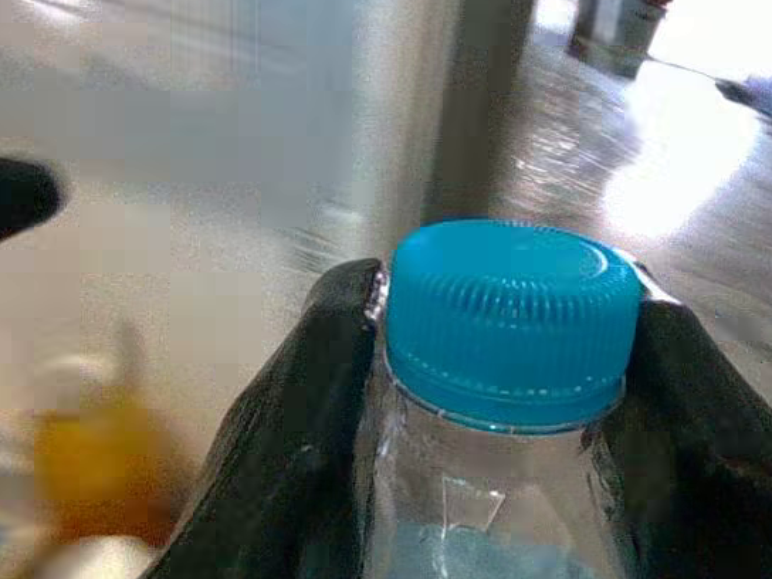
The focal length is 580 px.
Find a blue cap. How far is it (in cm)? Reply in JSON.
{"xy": [510, 320], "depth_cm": 6.2}
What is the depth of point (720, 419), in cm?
6.0
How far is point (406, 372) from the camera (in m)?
0.07
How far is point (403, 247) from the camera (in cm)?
7.5
